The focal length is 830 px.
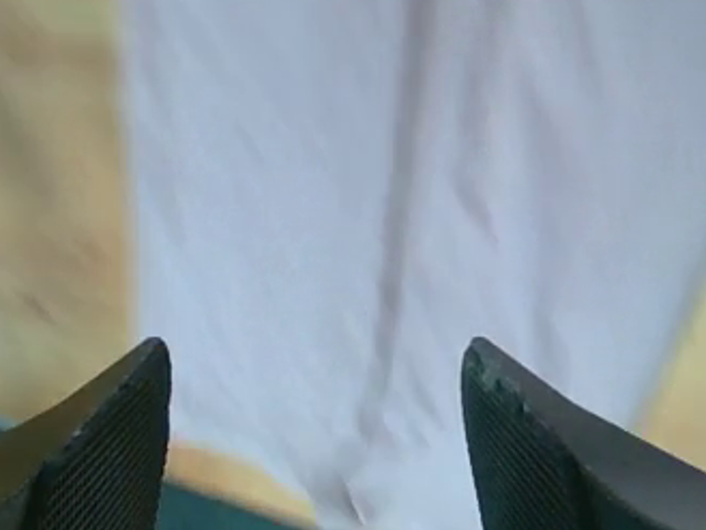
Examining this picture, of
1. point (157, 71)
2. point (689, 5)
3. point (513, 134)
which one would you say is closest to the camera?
point (689, 5)

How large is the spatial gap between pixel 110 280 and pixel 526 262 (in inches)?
8.95

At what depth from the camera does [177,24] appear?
1.041 feet

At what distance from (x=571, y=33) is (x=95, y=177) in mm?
237

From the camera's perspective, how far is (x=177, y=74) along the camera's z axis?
13.02 inches

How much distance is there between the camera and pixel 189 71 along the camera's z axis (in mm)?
327

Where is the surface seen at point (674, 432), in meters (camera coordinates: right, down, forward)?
(0.119, 0.062, 0.312)

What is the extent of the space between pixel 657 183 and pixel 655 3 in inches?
2.25

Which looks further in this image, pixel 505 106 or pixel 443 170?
pixel 443 170

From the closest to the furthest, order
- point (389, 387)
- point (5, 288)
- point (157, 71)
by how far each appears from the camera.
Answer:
point (157, 71) → point (389, 387) → point (5, 288)

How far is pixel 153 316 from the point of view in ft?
1.403

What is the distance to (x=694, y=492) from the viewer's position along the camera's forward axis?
3.19 inches

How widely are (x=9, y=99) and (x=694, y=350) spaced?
318 millimetres

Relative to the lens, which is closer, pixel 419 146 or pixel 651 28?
pixel 651 28

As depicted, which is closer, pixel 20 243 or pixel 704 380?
pixel 704 380

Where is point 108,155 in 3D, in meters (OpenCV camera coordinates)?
(-0.113, -0.050, 0.377)

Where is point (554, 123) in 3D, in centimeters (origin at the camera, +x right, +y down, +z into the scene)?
(6.5, -4.6, 26.8)

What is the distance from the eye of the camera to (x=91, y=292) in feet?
1.456

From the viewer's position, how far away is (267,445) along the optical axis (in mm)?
441

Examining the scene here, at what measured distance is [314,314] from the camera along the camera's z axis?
1.211 ft

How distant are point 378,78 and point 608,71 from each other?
0.078 metres

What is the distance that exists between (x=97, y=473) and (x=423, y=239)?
22.8 cm

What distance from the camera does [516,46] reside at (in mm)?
260
